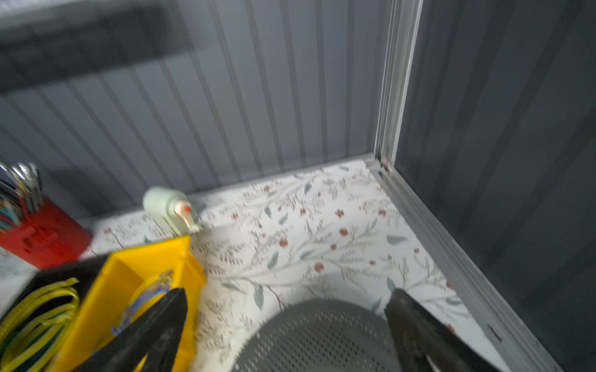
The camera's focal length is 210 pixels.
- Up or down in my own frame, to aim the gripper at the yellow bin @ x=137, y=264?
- Down
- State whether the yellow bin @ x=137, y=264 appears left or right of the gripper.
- Left
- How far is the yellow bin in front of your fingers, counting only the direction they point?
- 171 mm
